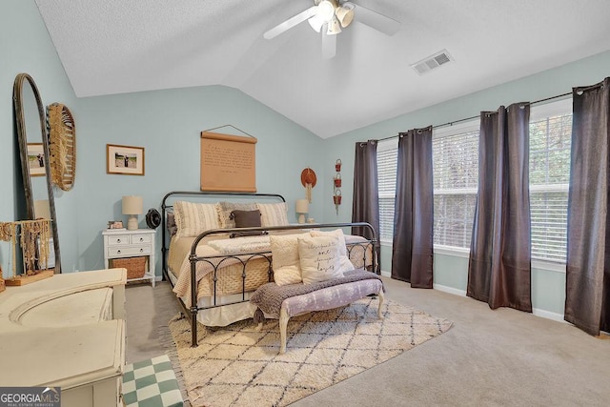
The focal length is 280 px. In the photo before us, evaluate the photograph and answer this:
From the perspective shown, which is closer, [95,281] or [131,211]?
[95,281]

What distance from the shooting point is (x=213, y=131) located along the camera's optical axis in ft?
13.5

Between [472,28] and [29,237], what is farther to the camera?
[472,28]

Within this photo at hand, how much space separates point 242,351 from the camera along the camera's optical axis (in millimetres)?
1940

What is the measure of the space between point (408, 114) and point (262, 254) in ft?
9.17

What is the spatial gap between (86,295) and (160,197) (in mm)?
2908

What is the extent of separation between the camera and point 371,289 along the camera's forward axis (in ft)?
7.59

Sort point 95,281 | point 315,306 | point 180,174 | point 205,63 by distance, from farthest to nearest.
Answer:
point 180,174
point 205,63
point 315,306
point 95,281

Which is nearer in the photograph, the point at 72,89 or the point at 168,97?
the point at 72,89

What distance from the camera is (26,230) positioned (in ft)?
4.14

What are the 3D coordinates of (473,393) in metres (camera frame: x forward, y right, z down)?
(1.56, 0.94, 1.06)

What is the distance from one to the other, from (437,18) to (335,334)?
270cm

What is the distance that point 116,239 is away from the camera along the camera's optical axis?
322 cm

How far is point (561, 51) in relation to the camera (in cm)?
235

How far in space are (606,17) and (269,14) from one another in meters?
2.57

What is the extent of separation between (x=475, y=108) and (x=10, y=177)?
151 inches

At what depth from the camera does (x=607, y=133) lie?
2.16 meters

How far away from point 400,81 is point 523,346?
274cm

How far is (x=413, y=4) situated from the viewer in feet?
7.34

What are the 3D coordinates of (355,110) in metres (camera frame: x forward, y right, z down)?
(4.03, 0.73, -1.35)

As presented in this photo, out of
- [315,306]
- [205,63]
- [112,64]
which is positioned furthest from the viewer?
[205,63]

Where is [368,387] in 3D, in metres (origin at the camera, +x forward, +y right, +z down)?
(1.60, 0.36, 1.05)

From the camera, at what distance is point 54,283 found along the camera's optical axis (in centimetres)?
119
